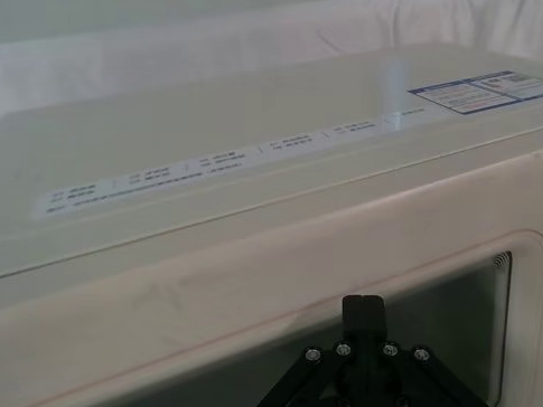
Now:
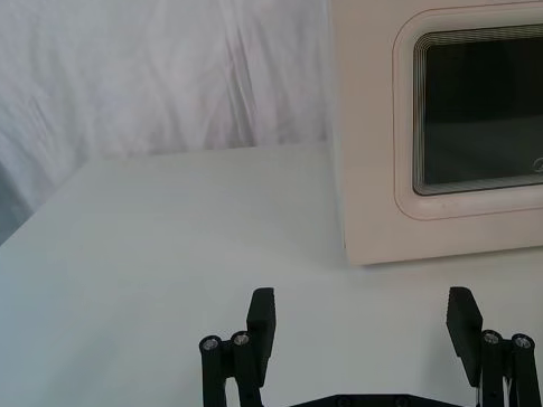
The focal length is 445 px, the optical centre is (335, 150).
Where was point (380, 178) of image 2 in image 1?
out of view
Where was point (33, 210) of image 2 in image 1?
out of view
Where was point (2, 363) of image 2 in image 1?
out of view
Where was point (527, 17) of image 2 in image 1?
[217, 356]
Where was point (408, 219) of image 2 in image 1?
out of view
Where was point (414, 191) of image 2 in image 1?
out of view
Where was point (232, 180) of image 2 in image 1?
out of view
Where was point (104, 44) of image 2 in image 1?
out of view
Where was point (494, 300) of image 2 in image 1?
out of view
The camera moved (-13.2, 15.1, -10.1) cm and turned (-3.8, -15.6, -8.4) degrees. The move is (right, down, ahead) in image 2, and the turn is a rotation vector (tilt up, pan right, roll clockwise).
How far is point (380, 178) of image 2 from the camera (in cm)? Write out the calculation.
In image 1: out of view, so can't triangulate
Depth by eye ≈ 32.6 cm
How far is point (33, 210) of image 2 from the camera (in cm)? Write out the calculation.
In image 1: out of view, so can't triangulate
Depth by eye ≈ 73.2 cm
